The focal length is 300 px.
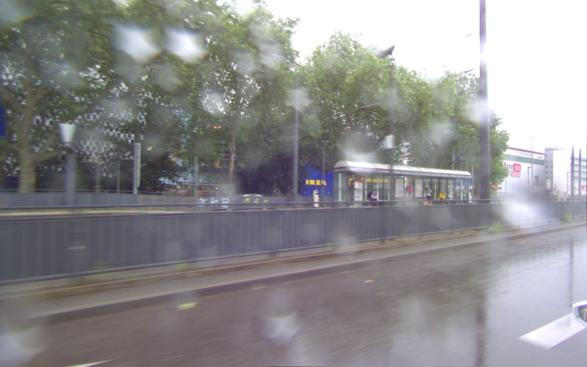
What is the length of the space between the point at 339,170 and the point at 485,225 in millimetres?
14067

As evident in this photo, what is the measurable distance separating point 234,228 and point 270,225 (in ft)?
2.15

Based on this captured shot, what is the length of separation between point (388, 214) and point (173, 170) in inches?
1388

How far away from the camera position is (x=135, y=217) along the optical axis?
12.6 metres

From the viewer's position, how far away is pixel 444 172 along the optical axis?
27731 mm

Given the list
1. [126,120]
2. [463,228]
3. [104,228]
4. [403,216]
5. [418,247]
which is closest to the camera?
[104,228]

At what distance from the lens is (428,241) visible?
24.3ft

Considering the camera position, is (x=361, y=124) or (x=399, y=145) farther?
(x=399, y=145)

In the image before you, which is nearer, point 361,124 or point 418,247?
point 418,247

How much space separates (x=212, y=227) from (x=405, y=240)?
4.66 metres

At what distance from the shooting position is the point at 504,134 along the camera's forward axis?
50.8 metres

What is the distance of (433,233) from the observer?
8.03 m

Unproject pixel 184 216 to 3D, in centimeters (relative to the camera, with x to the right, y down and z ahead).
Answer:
(-506, 134, 1366)

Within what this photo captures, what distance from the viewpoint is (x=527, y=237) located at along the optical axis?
29.0 ft

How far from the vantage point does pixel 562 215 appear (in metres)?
13.0

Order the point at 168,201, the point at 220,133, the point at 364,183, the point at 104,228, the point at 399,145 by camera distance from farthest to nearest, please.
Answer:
the point at 399,145 → the point at 220,133 → the point at 364,183 → the point at 168,201 → the point at 104,228

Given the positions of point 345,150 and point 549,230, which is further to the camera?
point 345,150

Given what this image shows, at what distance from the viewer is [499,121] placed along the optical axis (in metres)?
46.4

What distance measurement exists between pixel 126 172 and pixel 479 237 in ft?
114

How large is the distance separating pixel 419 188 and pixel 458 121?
71.4 feet

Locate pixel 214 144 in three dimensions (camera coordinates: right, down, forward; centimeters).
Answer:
(-771, -379, 2854)

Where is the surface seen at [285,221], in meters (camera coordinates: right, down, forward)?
(-0.19, 0.63, 5.47)

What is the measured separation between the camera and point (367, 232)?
668 cm
